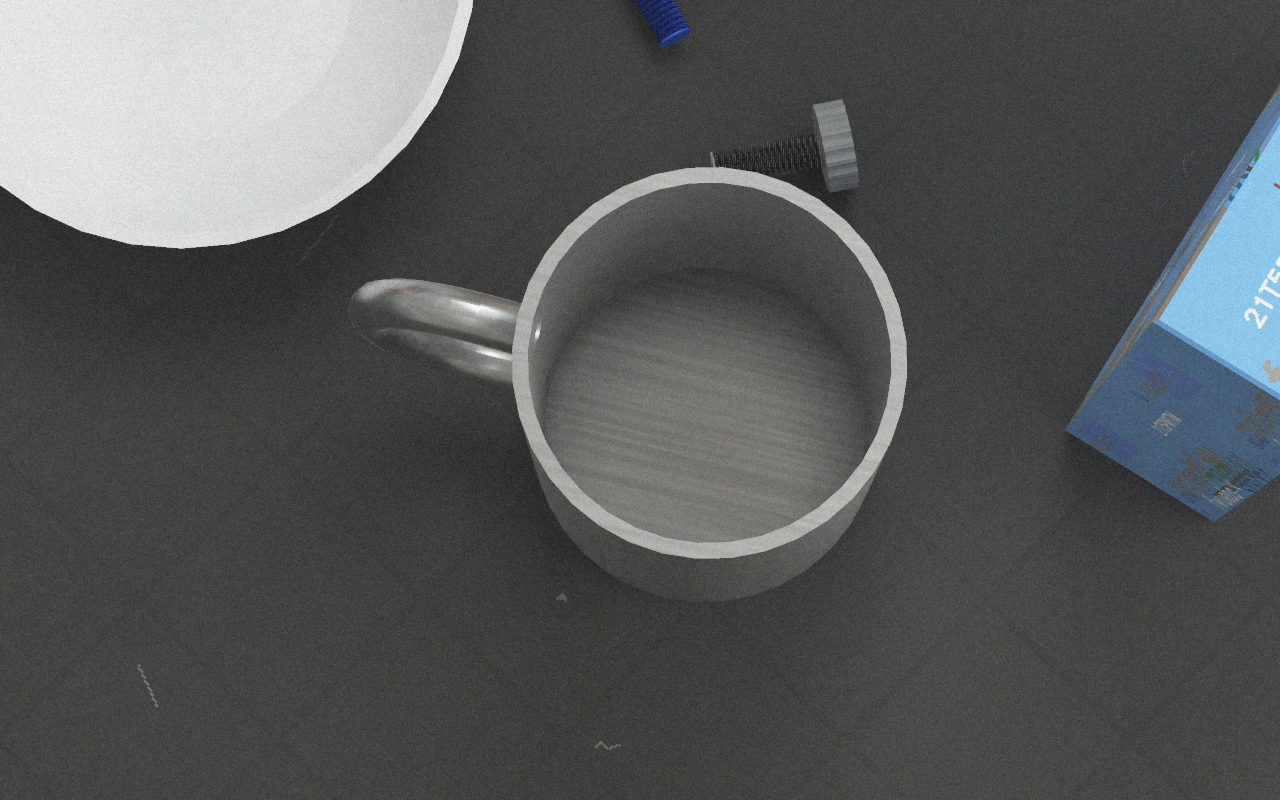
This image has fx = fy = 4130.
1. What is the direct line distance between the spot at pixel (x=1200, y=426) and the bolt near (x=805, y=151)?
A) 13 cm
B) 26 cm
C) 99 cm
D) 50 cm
A)
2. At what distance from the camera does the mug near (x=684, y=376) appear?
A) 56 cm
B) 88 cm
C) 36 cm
B)
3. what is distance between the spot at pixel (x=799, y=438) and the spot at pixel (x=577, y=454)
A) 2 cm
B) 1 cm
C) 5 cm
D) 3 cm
C)
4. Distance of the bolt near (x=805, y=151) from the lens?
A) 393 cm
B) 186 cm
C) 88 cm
C)
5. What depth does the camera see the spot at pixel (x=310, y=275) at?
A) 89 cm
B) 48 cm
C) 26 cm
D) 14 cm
A)
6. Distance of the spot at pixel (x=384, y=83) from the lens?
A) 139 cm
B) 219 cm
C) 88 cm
C)
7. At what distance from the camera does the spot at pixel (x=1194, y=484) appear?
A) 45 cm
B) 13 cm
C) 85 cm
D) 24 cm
C)
